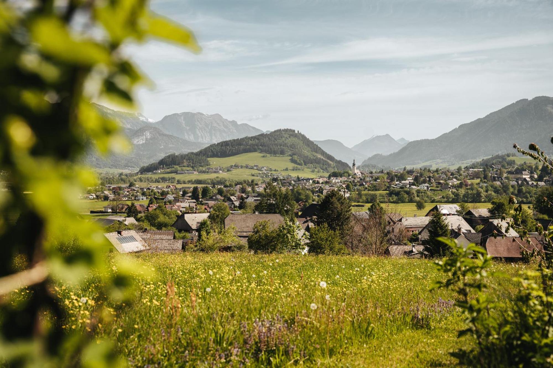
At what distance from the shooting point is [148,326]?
16.1ft

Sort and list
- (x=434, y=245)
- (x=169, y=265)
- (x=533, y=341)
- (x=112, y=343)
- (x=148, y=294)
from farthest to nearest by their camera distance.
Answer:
(x=434, y=245) → (x=169, y=265) → (x=148, y=294) → (x=112, y=343) → (x=533, y=341)

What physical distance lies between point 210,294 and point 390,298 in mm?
3521

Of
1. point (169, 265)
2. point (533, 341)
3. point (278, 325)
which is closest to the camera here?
point (533, 341)

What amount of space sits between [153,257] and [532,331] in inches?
506

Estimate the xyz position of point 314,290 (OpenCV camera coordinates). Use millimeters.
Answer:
(786, 2206, 7348)

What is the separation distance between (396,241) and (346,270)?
5979cm

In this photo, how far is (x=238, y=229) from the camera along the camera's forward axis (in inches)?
3046

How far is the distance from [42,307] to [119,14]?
35.2 inches

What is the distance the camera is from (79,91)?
925mm

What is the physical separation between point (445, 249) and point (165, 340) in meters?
27.1

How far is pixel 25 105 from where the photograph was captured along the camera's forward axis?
2.89ft

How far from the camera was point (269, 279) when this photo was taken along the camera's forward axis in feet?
26.9

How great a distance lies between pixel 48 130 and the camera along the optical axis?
894mm

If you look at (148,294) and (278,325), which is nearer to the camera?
(278,325)

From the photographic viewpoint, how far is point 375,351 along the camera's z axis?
191 inches

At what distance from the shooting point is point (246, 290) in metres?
7.12

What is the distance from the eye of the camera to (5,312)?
1102mm

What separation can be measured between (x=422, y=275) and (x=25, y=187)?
11.4m

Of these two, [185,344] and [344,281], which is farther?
[344,281]

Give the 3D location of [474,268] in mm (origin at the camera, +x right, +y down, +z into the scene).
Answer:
(1872, 801, 3355)

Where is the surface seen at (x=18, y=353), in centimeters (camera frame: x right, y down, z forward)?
(-73, 48, 101)
